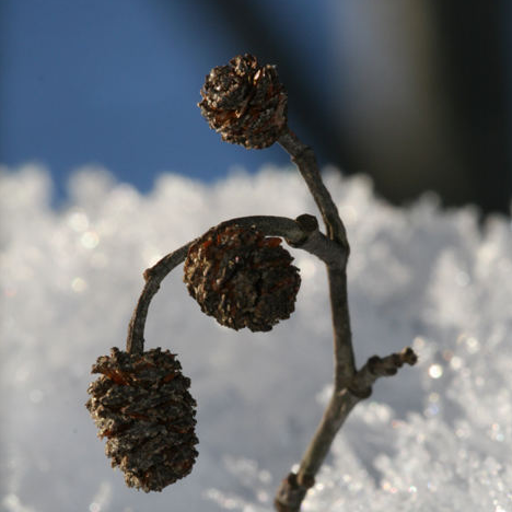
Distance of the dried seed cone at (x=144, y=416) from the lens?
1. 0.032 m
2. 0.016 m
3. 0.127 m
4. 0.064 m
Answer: 3.
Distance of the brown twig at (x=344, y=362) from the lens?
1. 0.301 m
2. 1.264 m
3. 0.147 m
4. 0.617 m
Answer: 3.
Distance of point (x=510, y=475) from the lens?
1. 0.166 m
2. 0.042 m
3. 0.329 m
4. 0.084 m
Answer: 1.
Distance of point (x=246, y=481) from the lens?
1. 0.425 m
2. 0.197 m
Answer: 2.
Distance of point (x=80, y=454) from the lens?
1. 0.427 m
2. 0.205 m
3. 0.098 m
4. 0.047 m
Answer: 2.
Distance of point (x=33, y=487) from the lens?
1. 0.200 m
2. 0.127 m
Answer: 1.
